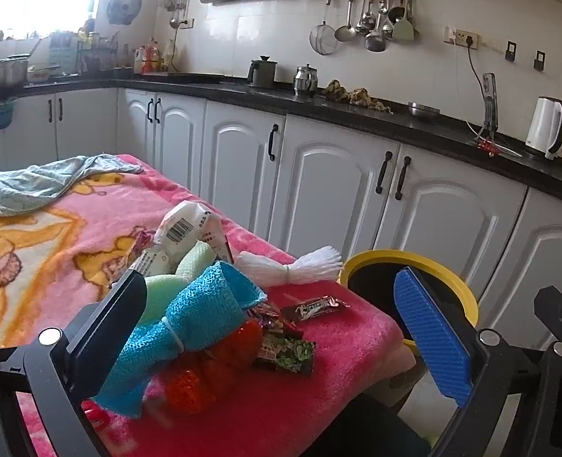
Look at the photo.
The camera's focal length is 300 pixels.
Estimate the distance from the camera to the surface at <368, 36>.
116.6 cm
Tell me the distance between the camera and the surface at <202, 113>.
117.2 cm
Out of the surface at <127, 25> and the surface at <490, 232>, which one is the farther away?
the surface at <127, 25>
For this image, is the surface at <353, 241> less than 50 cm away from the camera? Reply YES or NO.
NO
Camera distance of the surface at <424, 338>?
8.8 cm
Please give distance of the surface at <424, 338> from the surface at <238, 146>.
110.3 cm
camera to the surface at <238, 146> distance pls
111.3 cm
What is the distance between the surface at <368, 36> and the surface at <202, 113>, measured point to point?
85.2 cm
